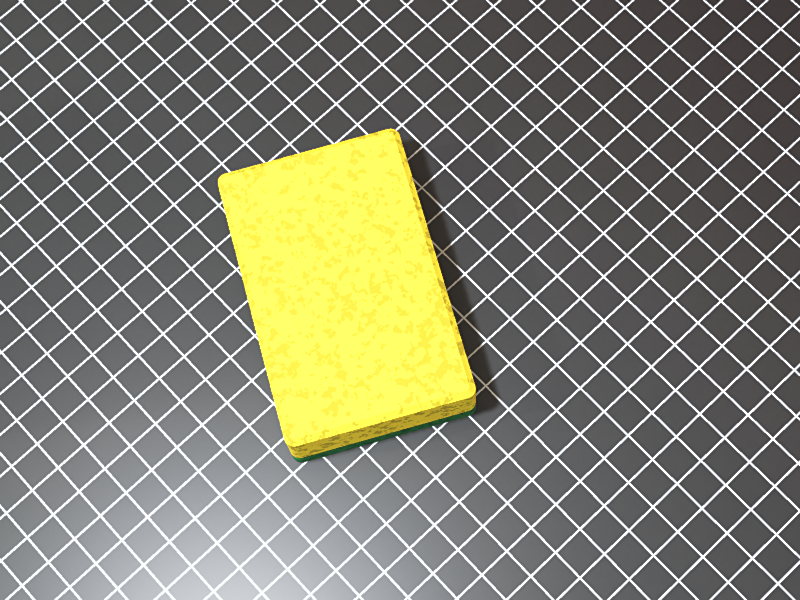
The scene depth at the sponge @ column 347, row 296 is 51.7 cm.
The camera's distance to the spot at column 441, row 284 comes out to 51.8 cm.
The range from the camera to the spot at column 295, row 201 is 52.8 cm.
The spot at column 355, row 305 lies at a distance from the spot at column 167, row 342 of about 7.1 cm.
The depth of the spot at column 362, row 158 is 53.2 cm.
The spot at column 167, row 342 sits 54.4 cm from the camera.
